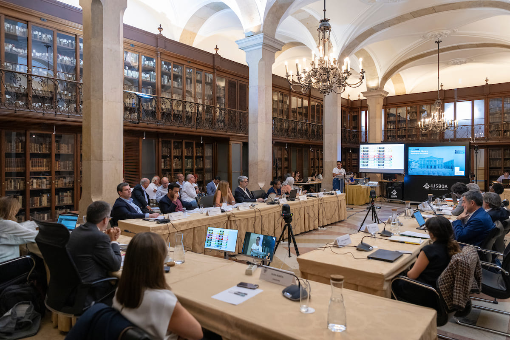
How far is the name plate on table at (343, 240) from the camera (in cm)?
351.0
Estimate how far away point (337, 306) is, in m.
1.730
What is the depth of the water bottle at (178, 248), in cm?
295.5
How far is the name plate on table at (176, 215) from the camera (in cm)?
484.8
